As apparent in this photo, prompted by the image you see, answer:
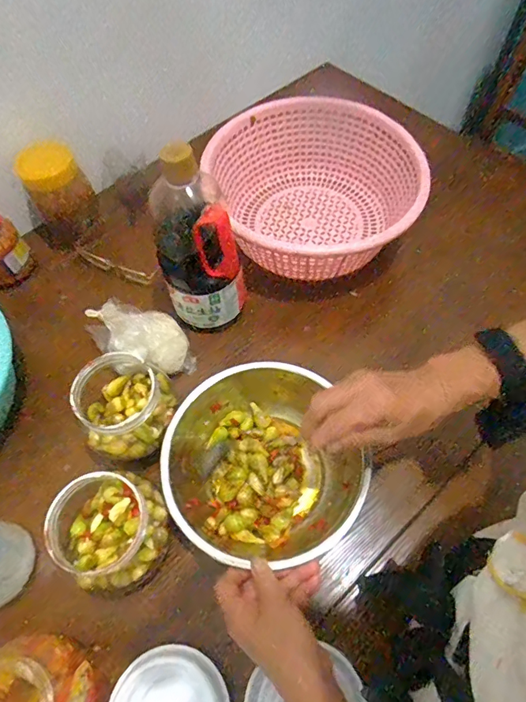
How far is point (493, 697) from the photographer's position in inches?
9.98

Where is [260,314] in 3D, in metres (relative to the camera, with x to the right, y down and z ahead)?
(-0.003, -0.052, 0.647)

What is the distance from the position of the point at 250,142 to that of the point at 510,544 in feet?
2.10

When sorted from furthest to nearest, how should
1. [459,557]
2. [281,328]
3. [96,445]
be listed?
[281,328] > [96,445] > [459,557]

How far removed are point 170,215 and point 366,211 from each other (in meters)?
0.38

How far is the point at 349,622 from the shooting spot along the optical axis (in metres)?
0.46

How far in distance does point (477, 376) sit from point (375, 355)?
0.814ft

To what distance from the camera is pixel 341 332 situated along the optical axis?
64.2 centimetres

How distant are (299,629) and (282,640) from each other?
1.6cm

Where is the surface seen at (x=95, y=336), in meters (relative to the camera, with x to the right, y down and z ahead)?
(-0.227, -0.020, 0.609)

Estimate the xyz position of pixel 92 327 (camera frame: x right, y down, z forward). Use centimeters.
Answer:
(-23.2, -3.2, 61.1)

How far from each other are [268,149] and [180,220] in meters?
0.33

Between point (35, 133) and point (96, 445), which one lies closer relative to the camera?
point (96, 445)

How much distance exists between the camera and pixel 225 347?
24.99 inches

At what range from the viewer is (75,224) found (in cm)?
66.0

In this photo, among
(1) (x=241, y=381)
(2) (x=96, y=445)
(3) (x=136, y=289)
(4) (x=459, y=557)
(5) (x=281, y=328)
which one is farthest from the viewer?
(3) (x=136, y=289)

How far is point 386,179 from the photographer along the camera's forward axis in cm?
69.7

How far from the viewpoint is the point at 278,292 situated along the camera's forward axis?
0.66m

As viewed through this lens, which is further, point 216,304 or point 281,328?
point 281,328

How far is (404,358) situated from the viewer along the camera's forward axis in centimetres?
61.0

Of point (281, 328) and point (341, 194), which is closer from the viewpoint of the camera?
point (281, 328)

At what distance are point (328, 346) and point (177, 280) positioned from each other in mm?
230

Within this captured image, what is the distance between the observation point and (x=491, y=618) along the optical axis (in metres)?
0.28
